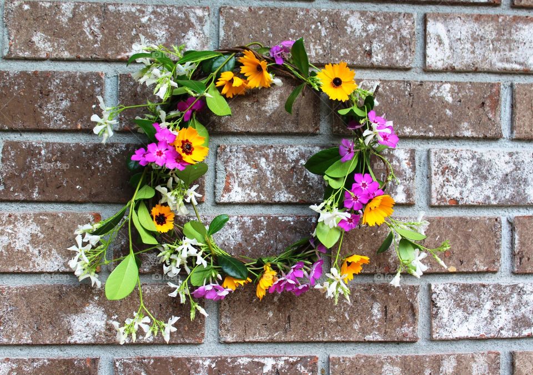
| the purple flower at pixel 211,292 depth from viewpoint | 0.652 m. |
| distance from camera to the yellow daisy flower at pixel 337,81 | 0.654 m. |
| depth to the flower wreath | 0.640 m. |
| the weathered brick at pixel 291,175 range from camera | 0.691 m. |
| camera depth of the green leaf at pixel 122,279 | 0.638 m. |
